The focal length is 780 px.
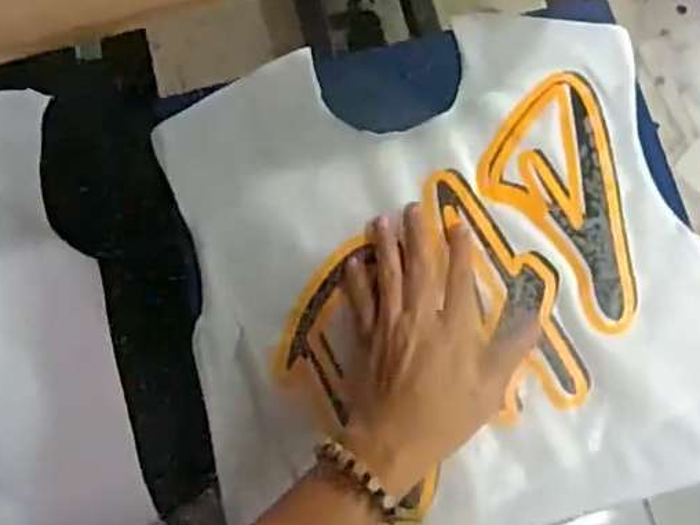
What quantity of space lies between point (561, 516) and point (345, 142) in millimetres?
319

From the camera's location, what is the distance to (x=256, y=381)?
22.84 inches

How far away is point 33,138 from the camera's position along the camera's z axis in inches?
27.66

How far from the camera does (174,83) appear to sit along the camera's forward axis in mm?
785

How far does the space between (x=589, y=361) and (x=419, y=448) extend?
0.16 meters

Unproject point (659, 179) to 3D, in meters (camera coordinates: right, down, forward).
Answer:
(0.241, -0.064, 0.596)

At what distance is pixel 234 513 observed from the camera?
567 mm

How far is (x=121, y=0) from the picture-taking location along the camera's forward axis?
193 millimetres

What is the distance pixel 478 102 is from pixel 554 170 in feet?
0.26

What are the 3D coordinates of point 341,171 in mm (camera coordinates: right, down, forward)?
(-7, -71, 606)

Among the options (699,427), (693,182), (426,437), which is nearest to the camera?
(426,437)

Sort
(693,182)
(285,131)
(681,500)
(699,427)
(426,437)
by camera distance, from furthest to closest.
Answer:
(681,500) → (693,182) → (285,131) → (699,427) → (426,437)

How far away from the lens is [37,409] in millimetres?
664

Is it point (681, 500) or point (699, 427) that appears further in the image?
point (681, 500)

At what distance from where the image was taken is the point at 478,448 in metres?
0.56

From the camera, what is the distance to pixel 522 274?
0.58m

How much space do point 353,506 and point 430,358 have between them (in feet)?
0.35

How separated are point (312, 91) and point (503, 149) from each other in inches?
6.31

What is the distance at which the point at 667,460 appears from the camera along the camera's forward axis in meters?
0.55

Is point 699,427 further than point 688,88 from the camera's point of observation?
No

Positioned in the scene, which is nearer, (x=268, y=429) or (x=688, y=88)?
(x=268, y=429)

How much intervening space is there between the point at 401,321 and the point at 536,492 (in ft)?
0.51

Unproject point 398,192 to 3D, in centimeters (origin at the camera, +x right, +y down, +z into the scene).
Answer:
(3.8, -5.4, 59.7)
